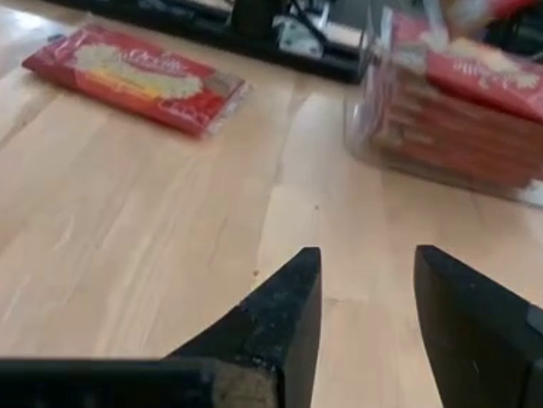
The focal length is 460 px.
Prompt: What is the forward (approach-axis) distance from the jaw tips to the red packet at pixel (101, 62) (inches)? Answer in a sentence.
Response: Measured along the approach axis, the fingertips are short of the red packet at pixel (101, 62) by 12.5 in.

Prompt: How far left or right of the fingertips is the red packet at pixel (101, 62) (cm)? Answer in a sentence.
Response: Lining my fingers up with the red packet at pixel (101, 62) takes a sideways move of 20.4 cm left.

